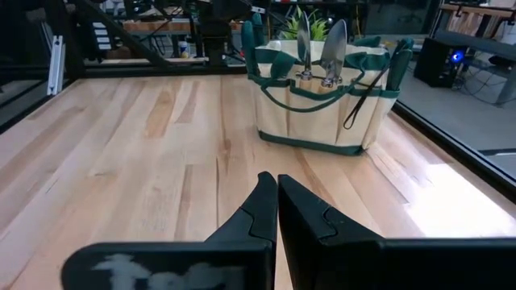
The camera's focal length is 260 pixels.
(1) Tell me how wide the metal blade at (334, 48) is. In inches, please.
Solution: 1.0 in
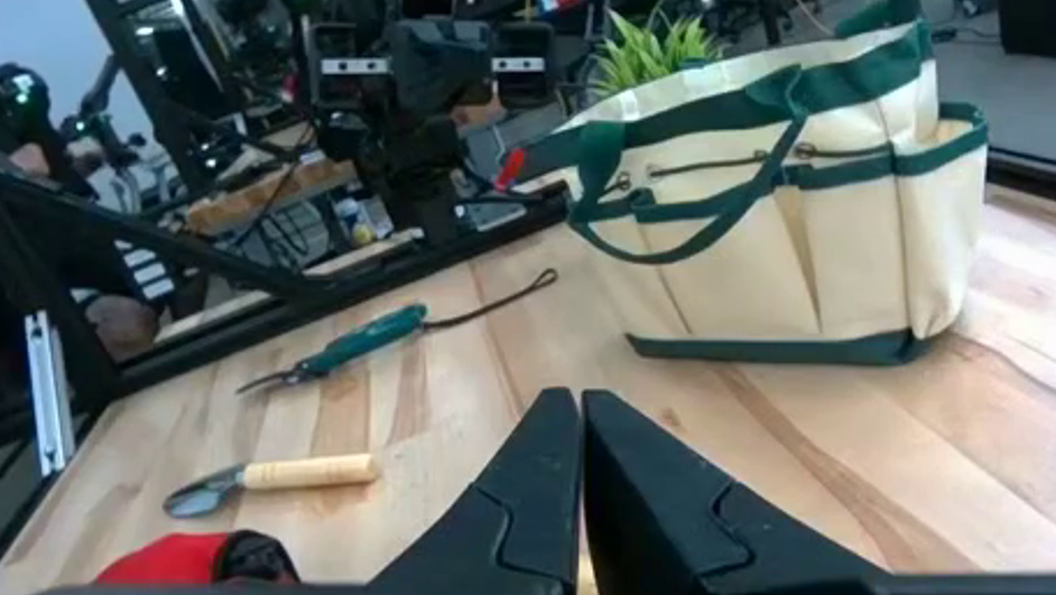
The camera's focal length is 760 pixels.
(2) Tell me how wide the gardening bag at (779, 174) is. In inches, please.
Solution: 6.9 in
